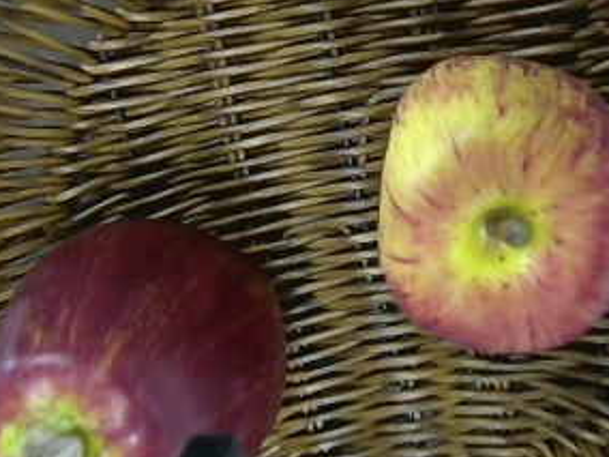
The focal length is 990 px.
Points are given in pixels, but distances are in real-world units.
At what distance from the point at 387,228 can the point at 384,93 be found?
0.205ft

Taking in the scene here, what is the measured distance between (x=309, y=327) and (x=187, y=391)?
7.2 cm

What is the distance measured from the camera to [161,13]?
0.28m

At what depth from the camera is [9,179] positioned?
29.3cm

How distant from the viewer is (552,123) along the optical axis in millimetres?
213

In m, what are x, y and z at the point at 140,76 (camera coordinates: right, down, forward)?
(-0.046, -0.043, 0.287)

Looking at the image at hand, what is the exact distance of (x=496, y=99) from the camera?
21.5cm

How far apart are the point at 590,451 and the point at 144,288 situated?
0.472ft

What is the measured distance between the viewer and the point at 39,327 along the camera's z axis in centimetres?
23.9

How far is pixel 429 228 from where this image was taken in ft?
0.73

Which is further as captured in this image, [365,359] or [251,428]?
[365,359]

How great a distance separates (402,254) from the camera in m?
0.23

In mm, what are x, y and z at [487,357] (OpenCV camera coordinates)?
(55, 39, 296)

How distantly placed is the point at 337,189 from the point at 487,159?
80mm

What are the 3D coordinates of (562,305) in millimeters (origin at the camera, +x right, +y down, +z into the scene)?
(58, 18, 221)

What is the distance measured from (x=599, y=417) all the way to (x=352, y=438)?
75 millimetres

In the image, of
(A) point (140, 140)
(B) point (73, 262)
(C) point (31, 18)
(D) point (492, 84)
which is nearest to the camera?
(D) point (492, 84)

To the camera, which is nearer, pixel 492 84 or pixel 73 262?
pixel 492 84

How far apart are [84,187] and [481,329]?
131 millimetres

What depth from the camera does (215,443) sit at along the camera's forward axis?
149 millimetres

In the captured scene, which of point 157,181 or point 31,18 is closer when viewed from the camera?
point 31,18

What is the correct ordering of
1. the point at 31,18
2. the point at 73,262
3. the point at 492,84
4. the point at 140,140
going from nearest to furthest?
the point at 492,84 < the point at 73,262 < the point at 31,18 < the point at 140,140

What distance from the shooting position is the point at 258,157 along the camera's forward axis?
288mm
